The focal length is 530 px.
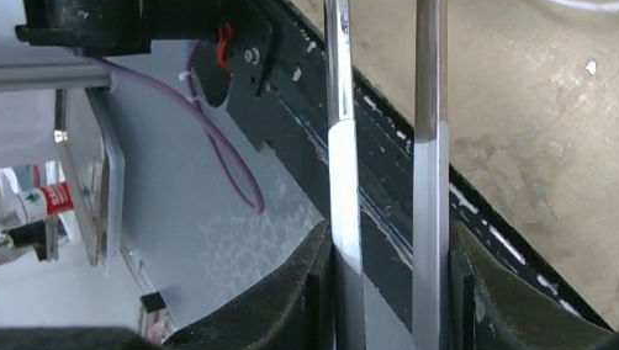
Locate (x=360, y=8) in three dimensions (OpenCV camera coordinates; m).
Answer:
(0.035, -0.111, 0.354)

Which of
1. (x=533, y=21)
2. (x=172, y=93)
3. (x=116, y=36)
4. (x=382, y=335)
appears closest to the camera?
(x=533, y=21)

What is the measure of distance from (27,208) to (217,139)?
0.80m

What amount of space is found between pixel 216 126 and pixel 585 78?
38.8 cm

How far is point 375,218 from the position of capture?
1.209 feet

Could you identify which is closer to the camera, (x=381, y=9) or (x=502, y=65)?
(x=502, y=65)

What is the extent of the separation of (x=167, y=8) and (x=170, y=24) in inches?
0.52

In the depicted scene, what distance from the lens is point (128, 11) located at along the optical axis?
419mm

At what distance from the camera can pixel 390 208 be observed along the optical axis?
0.36m

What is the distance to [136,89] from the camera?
720 millimetres

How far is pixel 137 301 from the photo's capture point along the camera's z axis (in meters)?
0.92

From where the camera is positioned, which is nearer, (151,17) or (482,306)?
(482,306)

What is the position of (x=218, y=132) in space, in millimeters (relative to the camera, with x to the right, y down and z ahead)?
(-86, -42, 545)

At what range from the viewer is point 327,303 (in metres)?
0.09

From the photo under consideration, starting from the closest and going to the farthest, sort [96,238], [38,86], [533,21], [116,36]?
1. [533,21]
2. [116,36]
3. [38,86]
4. [96,238]

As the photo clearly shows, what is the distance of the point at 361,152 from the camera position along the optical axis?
0.37 m

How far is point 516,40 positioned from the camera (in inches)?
10.22

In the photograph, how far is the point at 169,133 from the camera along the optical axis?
2.166ft

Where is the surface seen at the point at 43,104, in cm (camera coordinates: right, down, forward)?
(-48.7, -13.2, 107.8)

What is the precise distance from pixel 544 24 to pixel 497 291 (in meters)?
0.20

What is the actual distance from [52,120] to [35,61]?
386 mm

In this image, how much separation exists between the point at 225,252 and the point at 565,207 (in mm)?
405

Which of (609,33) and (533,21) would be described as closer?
(609,33)
